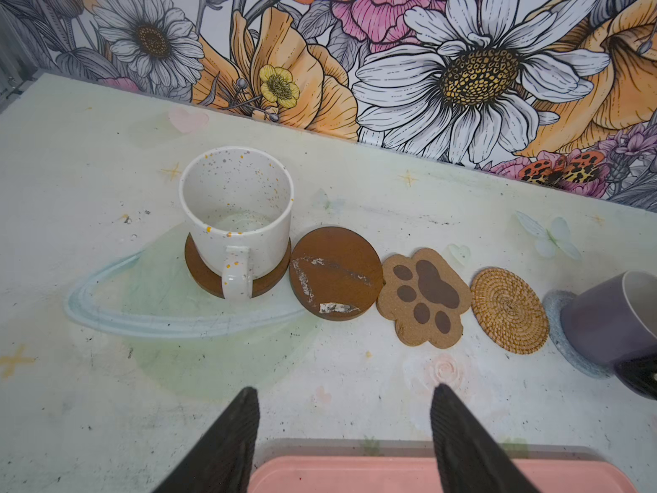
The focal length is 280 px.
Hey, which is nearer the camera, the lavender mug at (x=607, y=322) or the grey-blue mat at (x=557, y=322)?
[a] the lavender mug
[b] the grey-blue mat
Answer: [a] the lavender mug
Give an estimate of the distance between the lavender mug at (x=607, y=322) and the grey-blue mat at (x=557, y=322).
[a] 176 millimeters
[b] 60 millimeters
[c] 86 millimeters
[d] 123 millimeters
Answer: [b] 60 millimeters
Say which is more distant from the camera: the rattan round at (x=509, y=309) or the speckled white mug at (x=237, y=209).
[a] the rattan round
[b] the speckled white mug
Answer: [a] the rattan round
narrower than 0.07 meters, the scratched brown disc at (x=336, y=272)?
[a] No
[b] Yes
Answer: [a] No
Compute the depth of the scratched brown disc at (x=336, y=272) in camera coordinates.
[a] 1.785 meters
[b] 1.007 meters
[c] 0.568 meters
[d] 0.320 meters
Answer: [d] 0.320 meters
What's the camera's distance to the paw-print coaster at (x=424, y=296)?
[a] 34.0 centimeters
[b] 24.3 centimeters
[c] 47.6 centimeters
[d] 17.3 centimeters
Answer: [a] 34.0 centimeters
